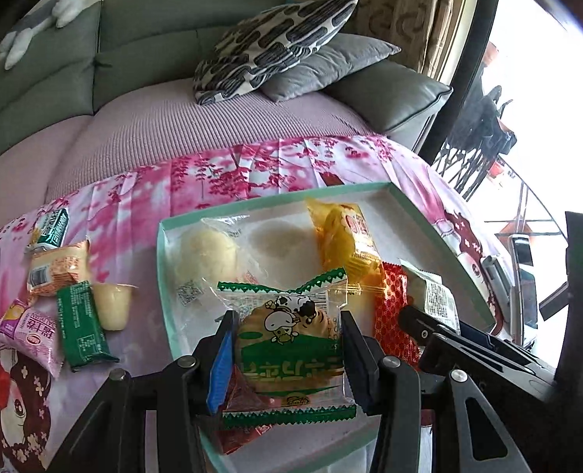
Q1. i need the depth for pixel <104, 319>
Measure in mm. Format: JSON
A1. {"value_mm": 141}

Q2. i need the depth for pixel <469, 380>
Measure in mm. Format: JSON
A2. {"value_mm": 55}

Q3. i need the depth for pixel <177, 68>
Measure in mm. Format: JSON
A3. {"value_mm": 613}

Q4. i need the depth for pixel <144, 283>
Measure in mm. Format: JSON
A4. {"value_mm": 189}

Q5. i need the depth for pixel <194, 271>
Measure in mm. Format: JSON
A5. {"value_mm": 157}

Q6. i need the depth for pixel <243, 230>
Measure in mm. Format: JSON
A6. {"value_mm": 244}

